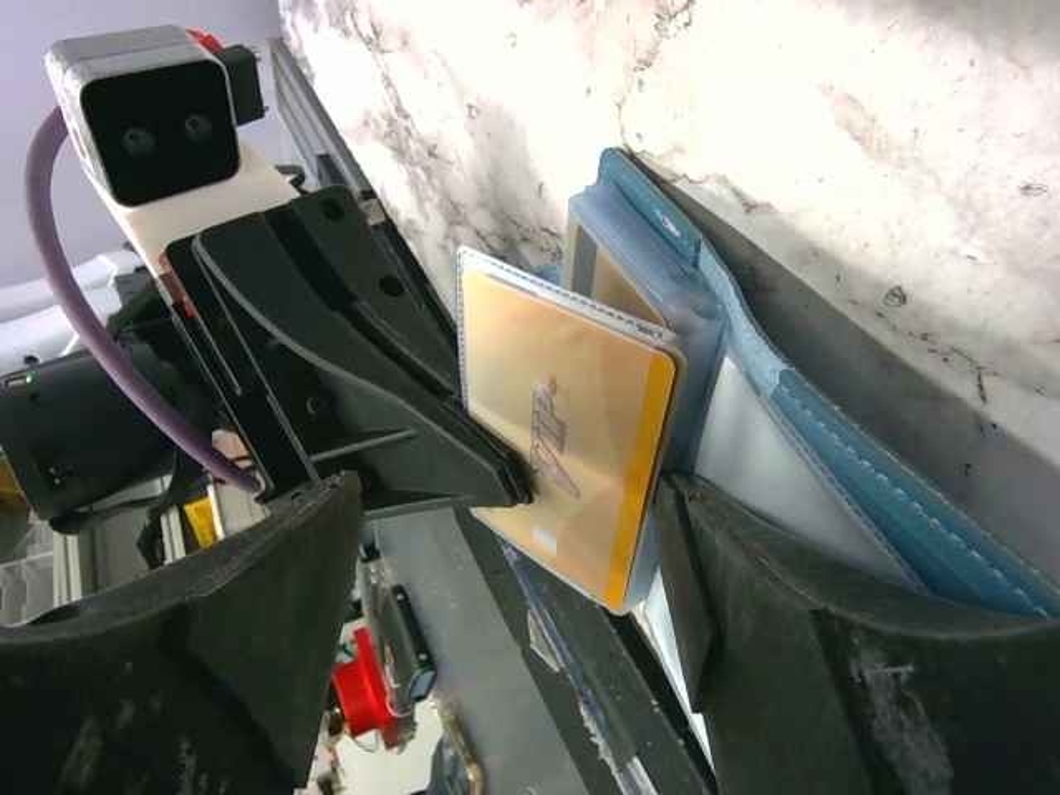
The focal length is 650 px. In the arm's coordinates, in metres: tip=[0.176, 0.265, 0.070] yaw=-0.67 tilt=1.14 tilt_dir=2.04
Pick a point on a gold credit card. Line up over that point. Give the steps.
Gold credit card: pixel (572, 390)
Spot straight below the gripper: (568, 469)
Offset right in the image ~ 0.003 m
Offset up in the image ~ 0.023 m
Image right, in the arm's axes = (cos(yaw), sin(yaw)) = (cos(-0.67), sin(-0.67)) = (0.784, -0.621)
Image up, in the arm's axes = (-sin(yaw), cos(yaw)) = (0.621, 0.784)
Move = offset right * image right + offset up * image up = 0.003 * (0.784, -0.621) + 0.023 * (0.621, 0.784) = (0.017, 0.016) m
New position = tip + move = (0.176, 0.265) + (0.017, 0.016) = (0.193, 0.281) m
Length of the move = sqrt(0.017**2 + 0.016**2) = 0.023 m
Lined up already (within 0.02 m)? 0.023 >= 0.02, so no
